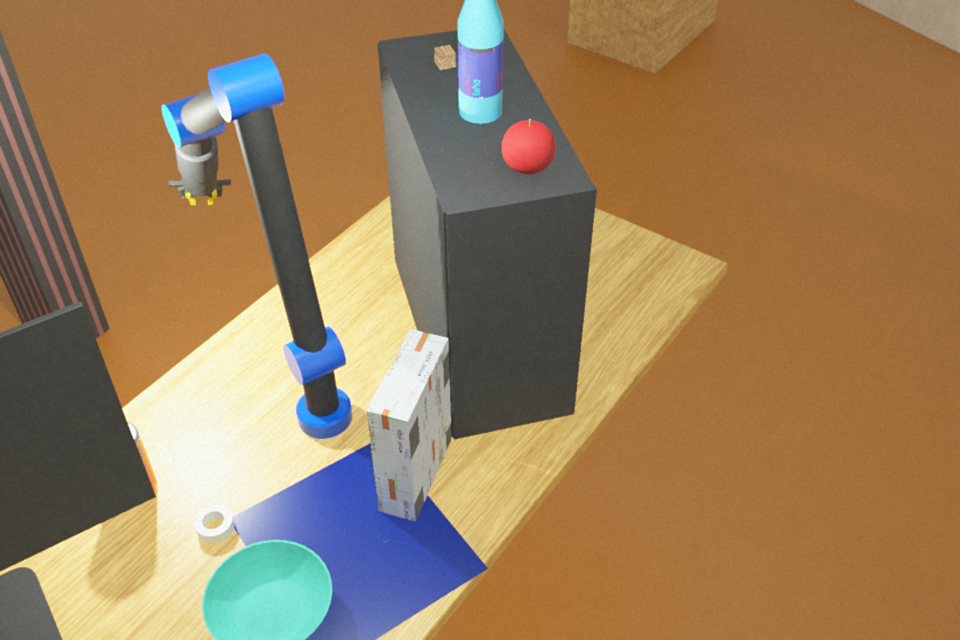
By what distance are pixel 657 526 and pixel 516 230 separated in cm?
111.0

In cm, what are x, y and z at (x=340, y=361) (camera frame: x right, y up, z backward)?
(-20.5, -6.1, -149.4)

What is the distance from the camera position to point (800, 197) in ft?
9.928

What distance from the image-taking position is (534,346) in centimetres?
147.7

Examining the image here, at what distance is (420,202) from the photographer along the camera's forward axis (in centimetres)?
143.6

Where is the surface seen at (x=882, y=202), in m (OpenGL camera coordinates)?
(1.194, 0.349, -3.009)

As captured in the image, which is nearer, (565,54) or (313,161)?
(313,161)

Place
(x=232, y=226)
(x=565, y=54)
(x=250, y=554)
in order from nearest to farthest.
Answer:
(x=250, y=554) < (x=232, y=226) < (x=565, y=54)

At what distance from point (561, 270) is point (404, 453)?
32.6 cm

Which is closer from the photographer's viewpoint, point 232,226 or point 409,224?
point 409,224

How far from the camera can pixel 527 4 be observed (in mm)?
3873

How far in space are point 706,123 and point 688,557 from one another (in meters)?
1.650

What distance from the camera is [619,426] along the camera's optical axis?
7.887ft

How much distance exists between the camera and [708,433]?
2389 millimetres

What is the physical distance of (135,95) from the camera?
3.424 m

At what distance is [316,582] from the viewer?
4.532ft

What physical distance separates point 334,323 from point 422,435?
0.429m
